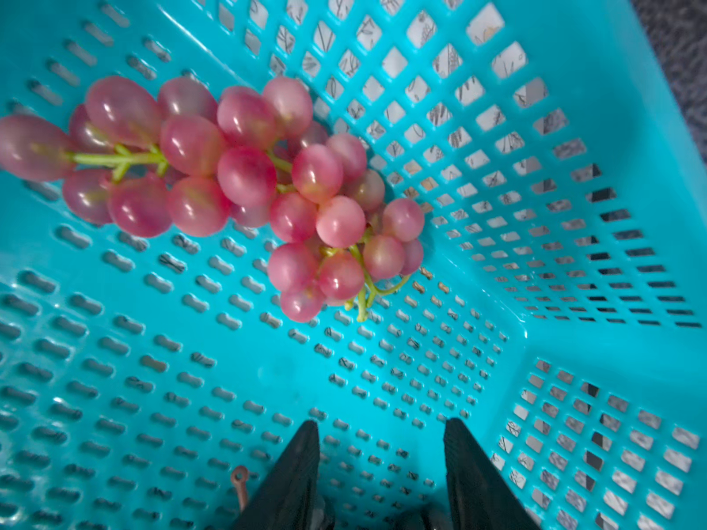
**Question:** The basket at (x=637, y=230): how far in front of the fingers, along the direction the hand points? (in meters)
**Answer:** about 0.034 m

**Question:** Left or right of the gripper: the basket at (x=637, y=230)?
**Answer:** right

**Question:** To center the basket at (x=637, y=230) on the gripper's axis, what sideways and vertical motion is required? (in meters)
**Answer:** right 0.090 m; up 0.051 m

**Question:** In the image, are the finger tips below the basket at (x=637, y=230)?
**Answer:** yes

